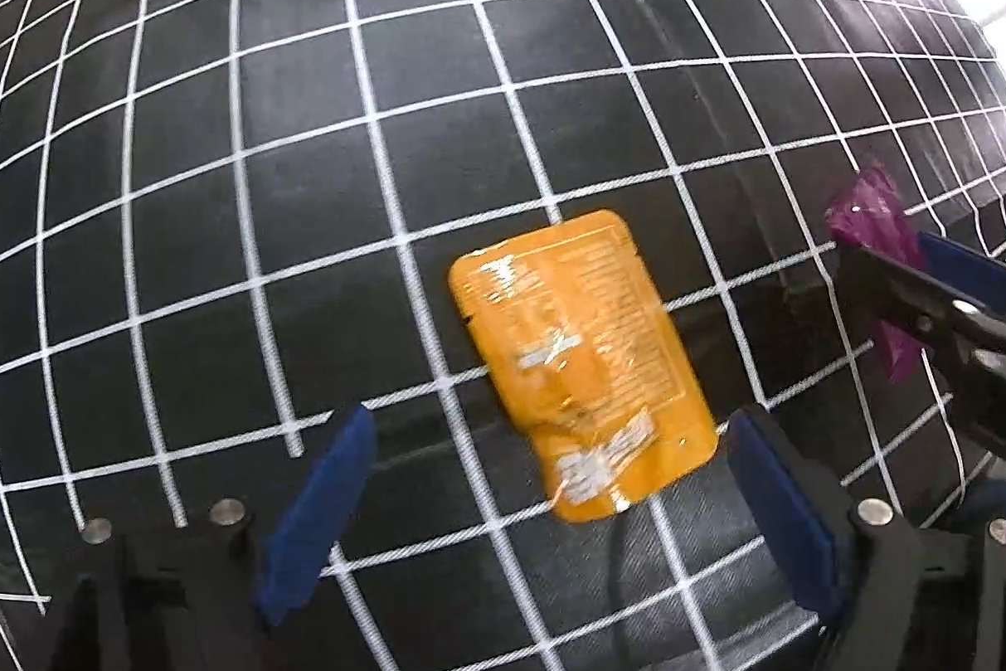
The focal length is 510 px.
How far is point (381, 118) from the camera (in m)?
0.156
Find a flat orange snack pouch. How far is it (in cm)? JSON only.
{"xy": [582, 358], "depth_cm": 14.3}
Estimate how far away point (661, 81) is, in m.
0.184
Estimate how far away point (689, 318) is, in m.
0.160
